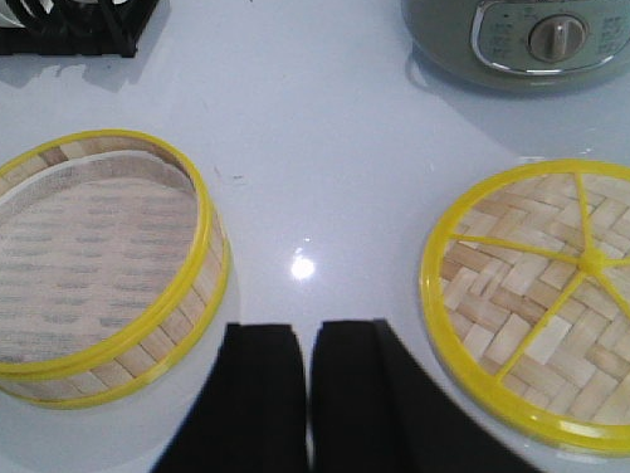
Along the camera's viewing axis, the surface at (225, 116) is 61 centimetres out.
From the viewpoint of this photo, the surface at (206, 106) is 62 centimetres away.
From the lens, the surface at (600, 195) is about 47 centimetres away.
